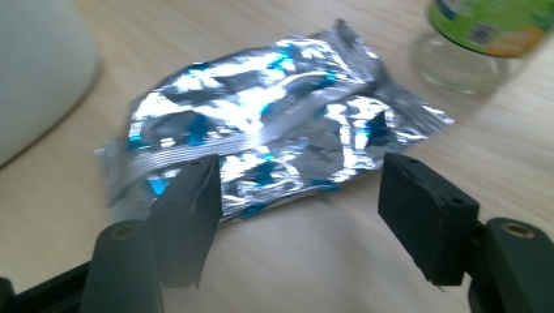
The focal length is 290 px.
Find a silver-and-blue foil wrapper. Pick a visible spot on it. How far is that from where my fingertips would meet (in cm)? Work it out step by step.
Where the fingertips would meet: at (299, 172), depth ≈ 11.2 cm
Silver-and-blue foil wrapper: at (294, 107), depth ≈ 15.9 cm
Ahead = object depth − fingertip depth = 15.9 − 11.2 = 4.7 cm
Right of the fingertips ≈ 0.1 cm
Down from the fingertips ≈ -3.4 cm
Total distance = √(ahead² + right² + down²) = √(4.7² + 0.1² + (-3.4)²) = 5.8 cm
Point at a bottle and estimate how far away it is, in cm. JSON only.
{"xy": [469, 55], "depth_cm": 14.3}
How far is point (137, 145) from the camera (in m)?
0.148
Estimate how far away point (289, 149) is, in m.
0.142
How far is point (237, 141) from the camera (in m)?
0.147
